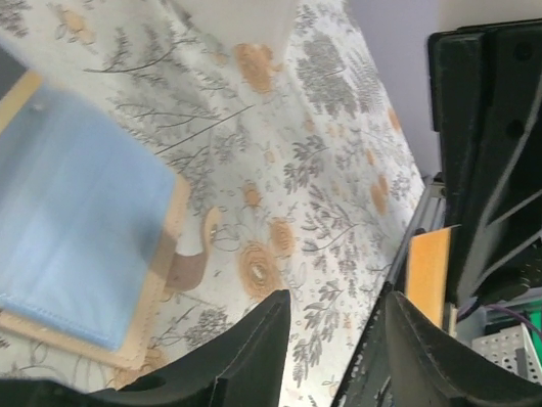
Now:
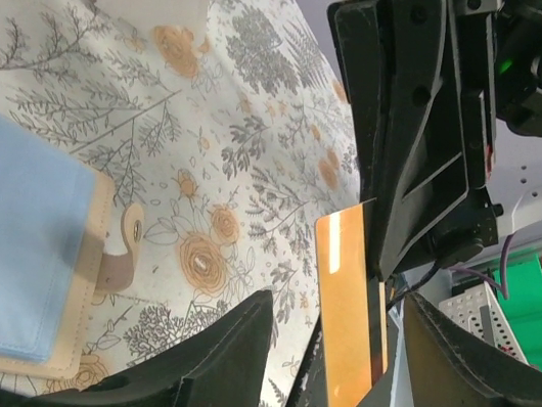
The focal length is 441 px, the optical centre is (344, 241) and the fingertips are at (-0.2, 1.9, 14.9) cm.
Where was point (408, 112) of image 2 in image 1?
[500, 145]
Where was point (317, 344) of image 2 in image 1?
[356, 366]
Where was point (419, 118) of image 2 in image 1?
[511, 151]
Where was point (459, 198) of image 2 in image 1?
[535, 235]
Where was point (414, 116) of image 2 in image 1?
[506, 148]
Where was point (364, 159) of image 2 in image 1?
[451, 185]
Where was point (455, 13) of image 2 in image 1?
out of view
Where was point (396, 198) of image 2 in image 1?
[479, 227]
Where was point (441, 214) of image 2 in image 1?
[517, 248]
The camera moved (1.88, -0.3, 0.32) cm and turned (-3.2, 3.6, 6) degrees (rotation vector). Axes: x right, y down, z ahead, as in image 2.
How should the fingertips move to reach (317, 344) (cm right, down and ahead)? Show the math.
Match in image 1: (356, 366)
Lens distortion: small
Without the rotation = (356, 366) rotated by (3.2, -3.6, -6) degrees = (340, 339)
Parallax in x = 340 - 317 = 23 px
Pixels from centre = 340 - 344 = -4 px
Depth = (focal length * move right - pixels from centre * move ahead) / parallax = (441 * 1.88 - (-4) * 0.32) / 23 = (829.08 - (-1.28)) / 23 = 830.36 / 23 = 36.1 cm
Right of the camera = (x - centre x) * depth / focal length = (317 - 344) * 36.1 / 441 = -2.2 cm
Down from the camera = (y - centre y) * depth / focal length = (344 - 241) * 36.1 / 441 = 8.4 cm
Offset = (right, down, depth) - fingertips = (-2.2, 8.4, 36.1) - (-0.2, 1.9, 14.9) = (-2.0, 6.5, 21.2) cm
Would the fingertips close on that exact spot? no
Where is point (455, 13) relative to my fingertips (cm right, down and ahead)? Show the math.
Match in image 1: out of view, so can't triangulate
Depth: about 19.3 cm
Right of the camera = (x - centre x) * depth / focal length = (455 - 344) * 19.3 / 441 = 4.9 cm
Down from the camera = (y - centre y) * depth / focal length = (13 - 241) * 19.3 / 441 = -10.0 cm
Offset = (right, down, depth) - fingertips = (4.9, -10.0, 19.3) - (-0.2, 1.9, 14.9) = (5.1, -11.9, 4.4) cm
Would the fingertips close on that exact spot? no
